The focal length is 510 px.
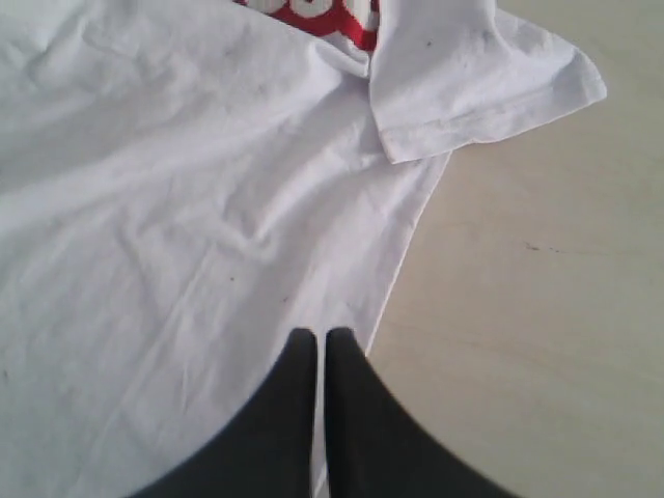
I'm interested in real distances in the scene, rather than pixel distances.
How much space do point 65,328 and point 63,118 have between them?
0.421 feet

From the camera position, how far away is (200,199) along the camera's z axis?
317mm

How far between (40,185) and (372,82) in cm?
21.3

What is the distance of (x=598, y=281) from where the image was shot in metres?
0.332

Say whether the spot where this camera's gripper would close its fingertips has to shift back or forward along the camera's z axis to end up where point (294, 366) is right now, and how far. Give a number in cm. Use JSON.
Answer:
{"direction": "back", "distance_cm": 2.5}

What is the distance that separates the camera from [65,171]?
1.023 feet

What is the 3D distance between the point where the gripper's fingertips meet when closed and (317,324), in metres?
0.187

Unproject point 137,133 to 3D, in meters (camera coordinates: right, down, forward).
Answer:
(-0.121, -0.059, 0.321)

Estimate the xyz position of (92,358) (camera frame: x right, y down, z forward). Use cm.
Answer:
(-13.5, 7.5, 29.3)

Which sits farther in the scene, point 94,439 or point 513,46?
point 513,46

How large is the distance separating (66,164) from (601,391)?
355 mm

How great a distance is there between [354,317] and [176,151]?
0.495ft

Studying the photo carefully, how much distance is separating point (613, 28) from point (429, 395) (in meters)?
0.295

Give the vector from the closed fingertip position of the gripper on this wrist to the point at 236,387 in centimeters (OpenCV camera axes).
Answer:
(-5.4, 6.0, 17.4)

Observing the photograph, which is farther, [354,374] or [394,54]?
[394,54]

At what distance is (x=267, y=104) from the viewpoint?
330 mm

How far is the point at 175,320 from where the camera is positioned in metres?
0.301

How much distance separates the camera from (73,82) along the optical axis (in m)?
0.326

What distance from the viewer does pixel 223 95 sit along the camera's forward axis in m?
0.331

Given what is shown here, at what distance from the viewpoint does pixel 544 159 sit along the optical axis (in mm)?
347

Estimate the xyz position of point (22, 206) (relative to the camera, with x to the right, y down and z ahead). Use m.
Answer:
(-0.182, -0.012, 0.305)

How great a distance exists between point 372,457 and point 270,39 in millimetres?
314

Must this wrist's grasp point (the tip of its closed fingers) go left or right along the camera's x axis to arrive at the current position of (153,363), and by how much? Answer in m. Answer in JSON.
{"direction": "left", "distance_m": 0.101}

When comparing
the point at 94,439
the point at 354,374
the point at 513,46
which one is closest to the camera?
the point at 354,374

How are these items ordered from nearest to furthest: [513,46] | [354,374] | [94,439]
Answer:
[354,374], [94,439], [513,46]

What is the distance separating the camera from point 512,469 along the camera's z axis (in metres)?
0.303
